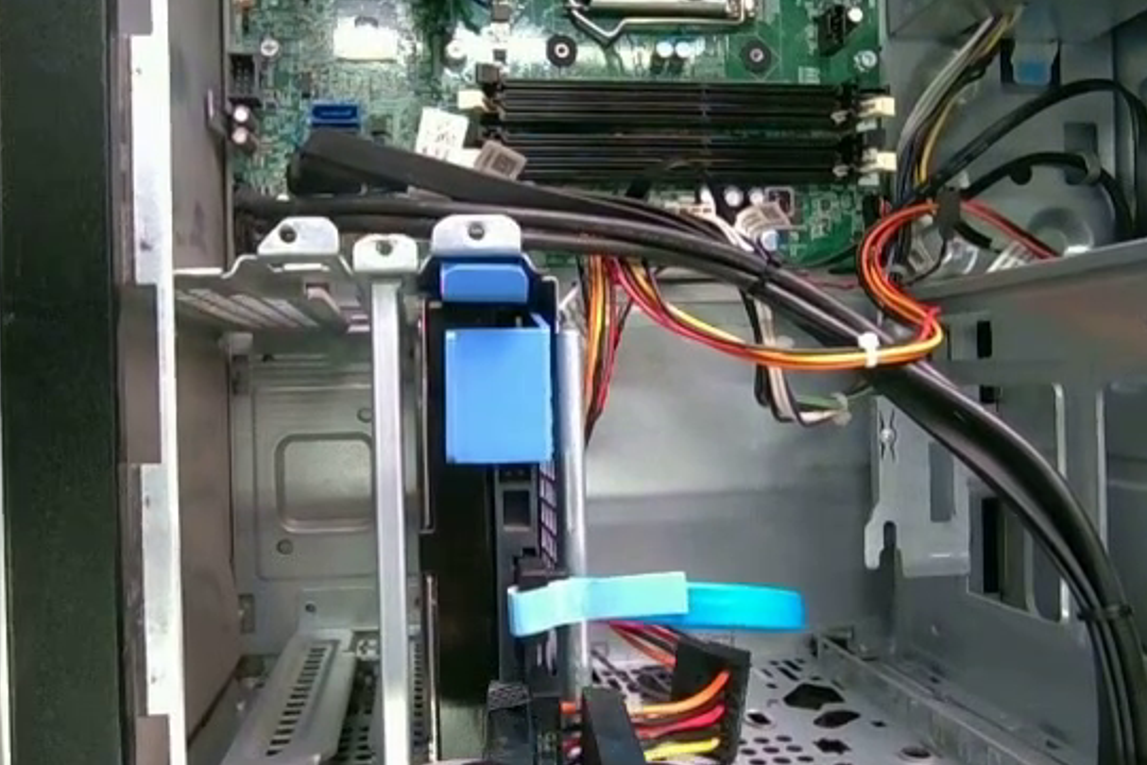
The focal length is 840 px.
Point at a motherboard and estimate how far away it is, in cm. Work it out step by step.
Position in the image: (661, 28)
Edges: (228, 64), (878, 64)
Span in pixels = 878 − 228 = 650 px
Actual span ≈ 24.5 cm
Depth = focal length × actual span / span in pixels = 840 × 24.5 / 650 = 31.7 cm
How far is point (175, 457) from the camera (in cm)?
15.3
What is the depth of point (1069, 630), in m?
0.239
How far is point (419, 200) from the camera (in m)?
0.238
